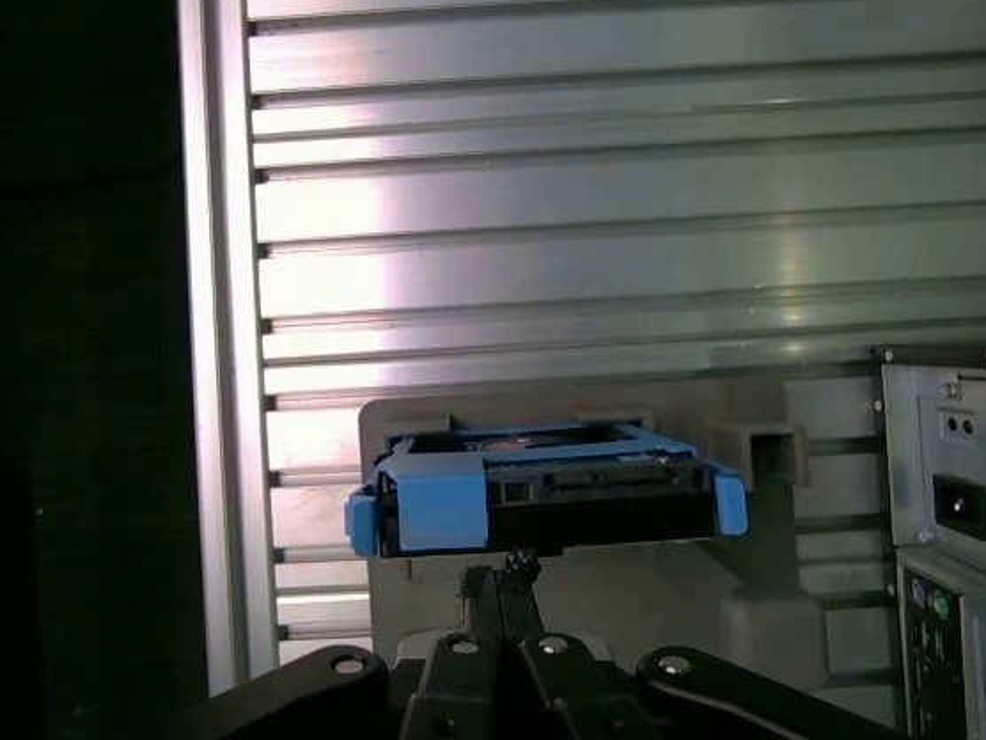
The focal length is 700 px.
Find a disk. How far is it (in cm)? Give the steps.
Pixel: (543, 494)
Endpoints: (347, 500), (741, 479)
Size in pixels = sqrt((741 - 347)^2 + (500 - 479)^2) = 395 px
Real size: about 11.5 cm
Depth = focal length * real size / size in pixels = 700 * 11.5 / 395 = 20.4 cm
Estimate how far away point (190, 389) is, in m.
1.188
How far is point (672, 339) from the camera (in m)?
0.365
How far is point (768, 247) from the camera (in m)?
0.365
